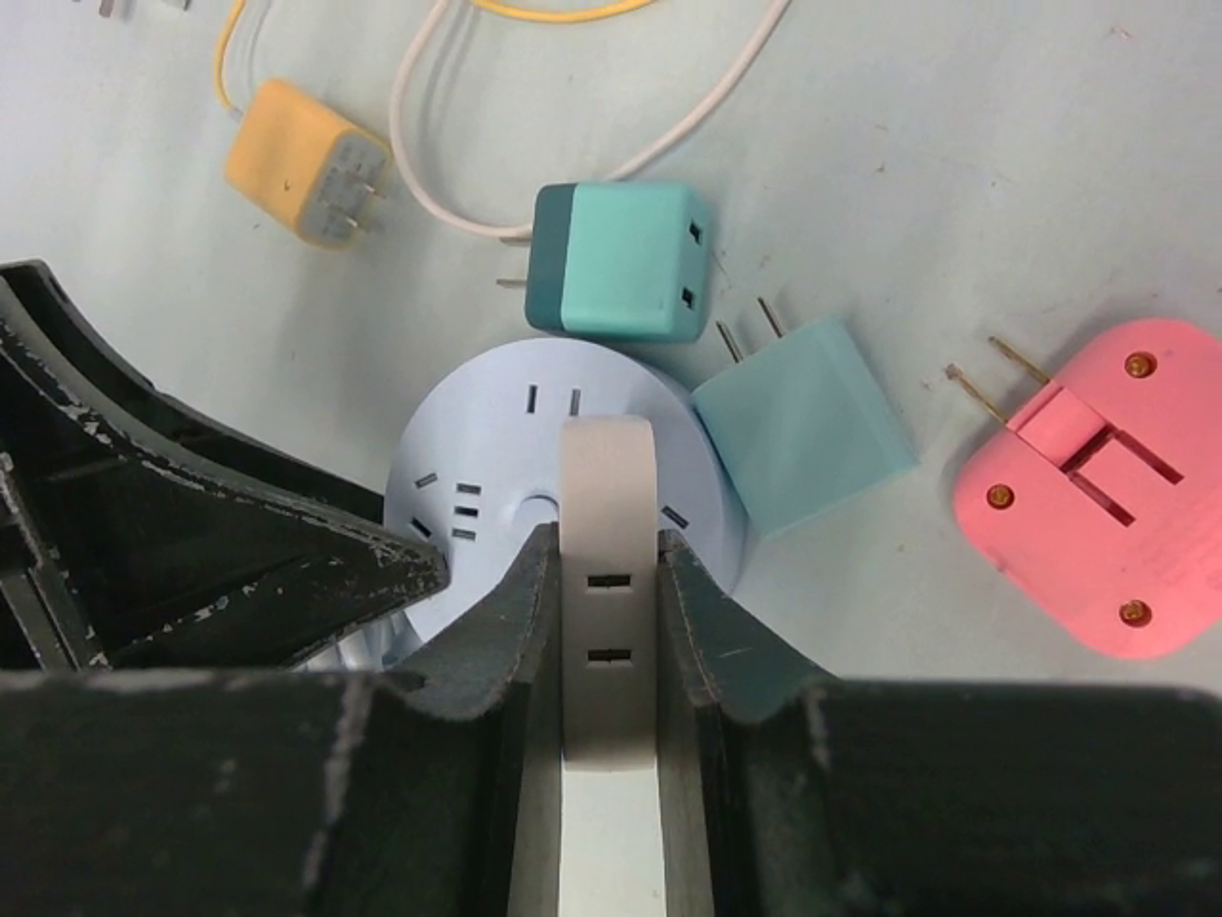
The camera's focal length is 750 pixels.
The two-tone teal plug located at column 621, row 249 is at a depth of 7.8 inches.
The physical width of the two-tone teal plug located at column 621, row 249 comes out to 2.0 inches.
